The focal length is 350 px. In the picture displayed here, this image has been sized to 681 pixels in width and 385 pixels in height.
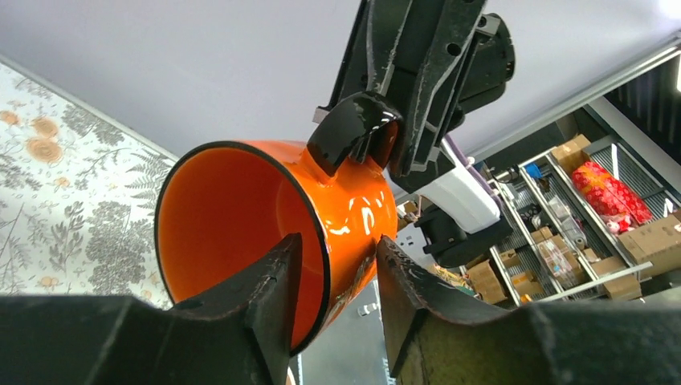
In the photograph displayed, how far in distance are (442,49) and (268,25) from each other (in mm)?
488

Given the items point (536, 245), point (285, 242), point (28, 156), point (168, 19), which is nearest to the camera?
point (285, 242)

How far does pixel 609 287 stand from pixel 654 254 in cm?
45.2

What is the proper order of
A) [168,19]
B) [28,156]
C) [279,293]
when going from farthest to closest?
[168,19] > [28,156] > [279,293]

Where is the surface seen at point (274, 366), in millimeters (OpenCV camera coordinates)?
(-18, 44, 89)

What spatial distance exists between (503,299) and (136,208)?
11.715 ft

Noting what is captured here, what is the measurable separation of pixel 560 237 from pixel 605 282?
1.744ft

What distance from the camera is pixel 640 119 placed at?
347.2cm

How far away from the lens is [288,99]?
685mm

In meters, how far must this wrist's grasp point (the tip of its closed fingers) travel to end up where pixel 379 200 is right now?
0.025

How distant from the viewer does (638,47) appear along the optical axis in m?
0.688

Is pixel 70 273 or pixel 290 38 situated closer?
pixel 70 273

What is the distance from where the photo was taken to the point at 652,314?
3.3cm

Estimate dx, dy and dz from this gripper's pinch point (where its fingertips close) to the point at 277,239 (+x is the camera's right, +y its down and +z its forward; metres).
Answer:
(-0.034, 0.005, 0.043)

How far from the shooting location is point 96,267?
455 mm

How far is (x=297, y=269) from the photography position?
12.8 centimetres

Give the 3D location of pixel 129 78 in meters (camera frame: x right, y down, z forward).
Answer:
(-0.371, -0.206, 0.597)

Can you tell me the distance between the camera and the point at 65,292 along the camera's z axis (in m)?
0.414

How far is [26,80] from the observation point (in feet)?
1.652

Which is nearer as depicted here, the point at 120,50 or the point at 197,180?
the point at 197,180

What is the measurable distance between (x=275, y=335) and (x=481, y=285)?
3.831 metres

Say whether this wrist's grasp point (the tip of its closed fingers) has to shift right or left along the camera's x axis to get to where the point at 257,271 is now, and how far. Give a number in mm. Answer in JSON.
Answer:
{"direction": "left", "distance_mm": 22}

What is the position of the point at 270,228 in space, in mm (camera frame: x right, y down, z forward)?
(-39, 17, 188)

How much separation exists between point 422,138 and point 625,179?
4285 millimetres

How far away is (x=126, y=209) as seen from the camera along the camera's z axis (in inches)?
20.96

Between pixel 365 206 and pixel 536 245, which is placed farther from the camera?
pixel 536 245

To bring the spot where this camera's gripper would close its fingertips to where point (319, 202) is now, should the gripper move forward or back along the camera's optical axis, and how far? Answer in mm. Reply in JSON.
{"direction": "back", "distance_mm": 35}
